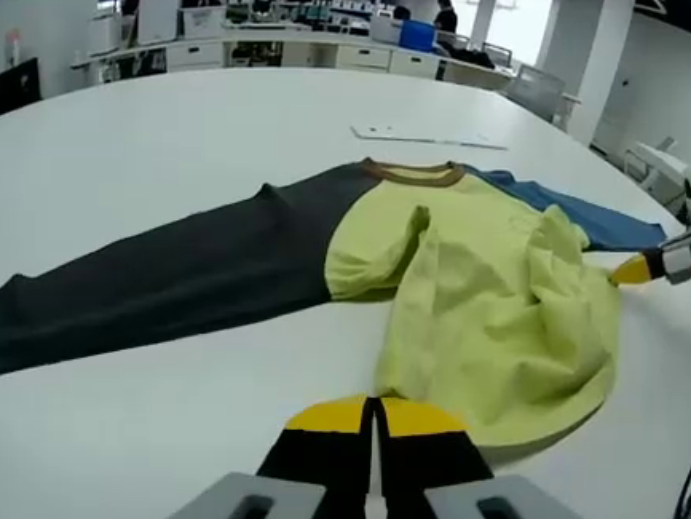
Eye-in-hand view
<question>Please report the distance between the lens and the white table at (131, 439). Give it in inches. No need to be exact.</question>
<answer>approximately 6 inches</answer>
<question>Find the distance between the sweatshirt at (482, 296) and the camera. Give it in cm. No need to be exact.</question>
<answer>approximately 23 centimetres</answer>
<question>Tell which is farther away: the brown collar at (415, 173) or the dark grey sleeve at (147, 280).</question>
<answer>the brown collar</answer>
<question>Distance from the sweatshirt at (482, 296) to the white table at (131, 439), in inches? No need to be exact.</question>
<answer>approximately 10 inches</answer>
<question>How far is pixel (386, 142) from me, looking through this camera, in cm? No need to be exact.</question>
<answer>approximately 47 centimetres</answer>
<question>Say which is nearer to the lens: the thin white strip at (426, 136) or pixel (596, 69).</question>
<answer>the thin white strip at (426, 136)</answer>
